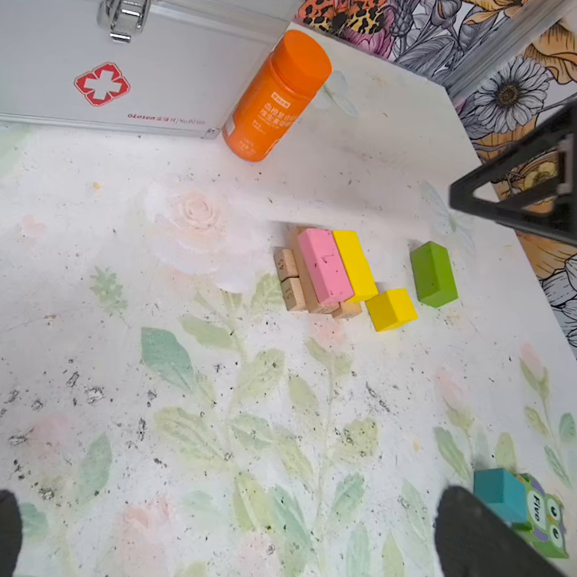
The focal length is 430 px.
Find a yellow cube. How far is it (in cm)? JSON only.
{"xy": [358, 271], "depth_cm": 38.0}
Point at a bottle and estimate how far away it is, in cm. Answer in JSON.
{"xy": [295, 70], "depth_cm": 35.4}
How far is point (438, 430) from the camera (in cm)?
40.8
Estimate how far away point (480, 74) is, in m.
0.803
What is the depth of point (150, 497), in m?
0.262
